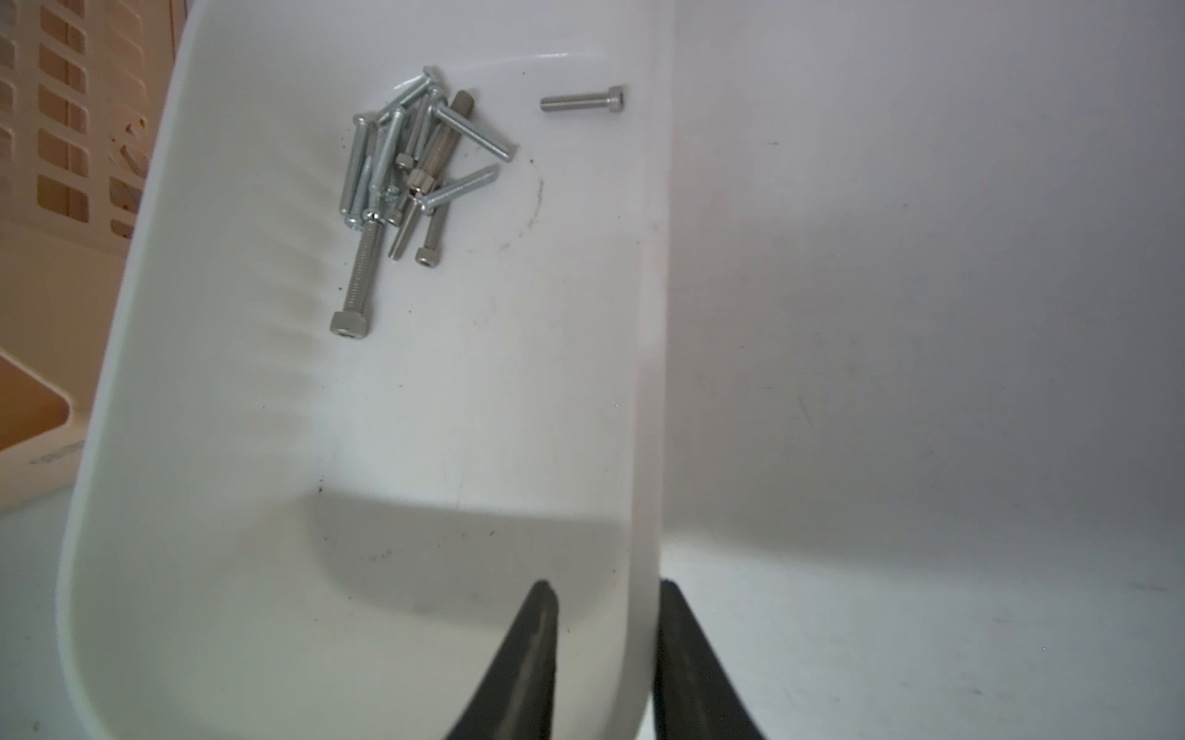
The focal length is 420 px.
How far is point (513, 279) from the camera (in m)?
0.17
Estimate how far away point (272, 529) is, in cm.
15.4
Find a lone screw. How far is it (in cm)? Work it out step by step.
Pixel: (583, 102)
Edges: (541, 98), (624, 98)
Apparent span = 624 - 541 = 83 px
Real span ≈ 3.4 cm
Distance = focal length · real span / apparent span = 420 · 3.4 / 83 = 17.2 cm
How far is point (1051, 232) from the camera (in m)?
0.14
